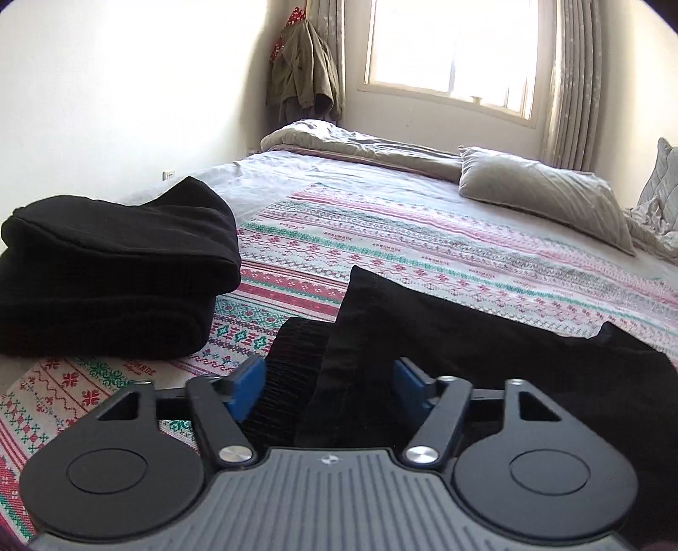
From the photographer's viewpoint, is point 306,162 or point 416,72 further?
point 416,72

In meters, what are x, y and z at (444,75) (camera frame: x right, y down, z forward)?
(0.864, -1.617, 1.892)

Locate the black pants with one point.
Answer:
(487,352)

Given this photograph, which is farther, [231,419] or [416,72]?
[416,72]

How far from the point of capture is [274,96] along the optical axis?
6.448 ft

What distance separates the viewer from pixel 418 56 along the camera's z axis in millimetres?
1864

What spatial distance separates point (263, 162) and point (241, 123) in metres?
1.27

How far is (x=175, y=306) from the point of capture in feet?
0.66

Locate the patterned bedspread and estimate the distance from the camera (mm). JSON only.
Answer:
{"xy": [423, 254], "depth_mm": 411}

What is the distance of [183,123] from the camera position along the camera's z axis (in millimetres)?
1406

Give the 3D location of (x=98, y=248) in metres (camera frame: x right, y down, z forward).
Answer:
(-0.171, -0.029, 0.185)

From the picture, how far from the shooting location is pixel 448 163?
3.163 ft

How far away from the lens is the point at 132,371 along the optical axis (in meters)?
0.19

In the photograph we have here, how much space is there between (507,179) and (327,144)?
2.171 ft

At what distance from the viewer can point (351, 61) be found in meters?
1.95

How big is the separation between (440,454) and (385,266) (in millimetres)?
318

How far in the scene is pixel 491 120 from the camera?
1.91 meters

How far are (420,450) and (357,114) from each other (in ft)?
8.16

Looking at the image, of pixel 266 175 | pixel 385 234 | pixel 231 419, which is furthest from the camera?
pixel 266 175
